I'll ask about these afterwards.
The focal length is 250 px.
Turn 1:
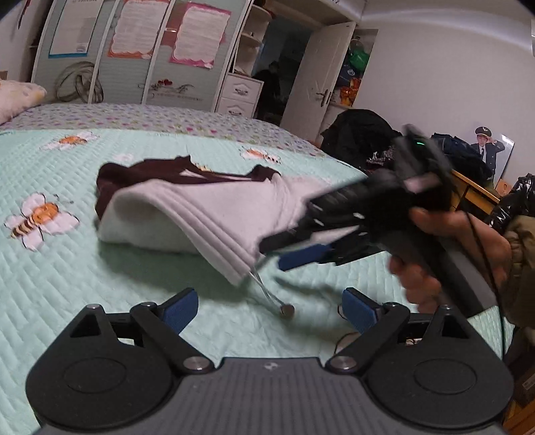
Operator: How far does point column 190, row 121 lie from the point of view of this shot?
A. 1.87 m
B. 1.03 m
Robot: B
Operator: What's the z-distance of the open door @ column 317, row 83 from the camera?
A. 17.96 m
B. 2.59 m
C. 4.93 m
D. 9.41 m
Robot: B
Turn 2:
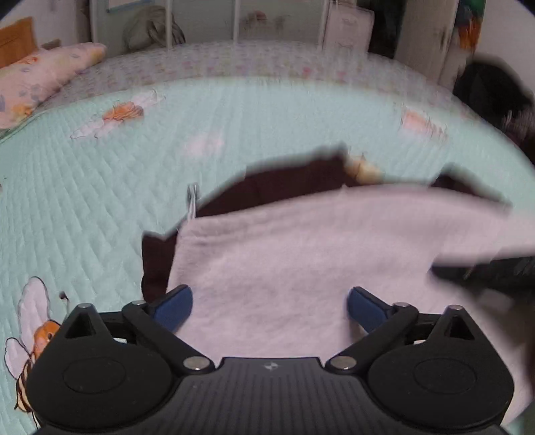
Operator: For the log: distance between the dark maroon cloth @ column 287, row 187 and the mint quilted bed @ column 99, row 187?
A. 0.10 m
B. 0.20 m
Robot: B
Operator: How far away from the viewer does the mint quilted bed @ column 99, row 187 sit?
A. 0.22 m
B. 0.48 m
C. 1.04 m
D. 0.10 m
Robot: A
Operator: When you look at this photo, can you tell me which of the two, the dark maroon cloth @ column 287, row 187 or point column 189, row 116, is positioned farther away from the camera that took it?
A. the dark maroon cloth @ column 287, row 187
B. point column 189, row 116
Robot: B
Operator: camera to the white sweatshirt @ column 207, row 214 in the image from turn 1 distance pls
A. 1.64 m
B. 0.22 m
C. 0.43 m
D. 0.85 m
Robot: B
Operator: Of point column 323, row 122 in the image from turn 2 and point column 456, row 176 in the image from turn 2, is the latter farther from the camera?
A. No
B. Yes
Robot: A
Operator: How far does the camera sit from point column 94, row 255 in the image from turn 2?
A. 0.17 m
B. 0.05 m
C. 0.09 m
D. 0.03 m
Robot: A
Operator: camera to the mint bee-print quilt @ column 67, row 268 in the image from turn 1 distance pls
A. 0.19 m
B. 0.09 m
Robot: A
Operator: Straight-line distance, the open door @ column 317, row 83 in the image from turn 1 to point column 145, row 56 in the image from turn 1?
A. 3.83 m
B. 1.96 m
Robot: B
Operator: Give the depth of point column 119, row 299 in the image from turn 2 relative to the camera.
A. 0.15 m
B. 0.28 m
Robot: A
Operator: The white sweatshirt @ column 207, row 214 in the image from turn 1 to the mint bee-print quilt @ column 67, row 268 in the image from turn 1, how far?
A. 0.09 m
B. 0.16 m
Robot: B
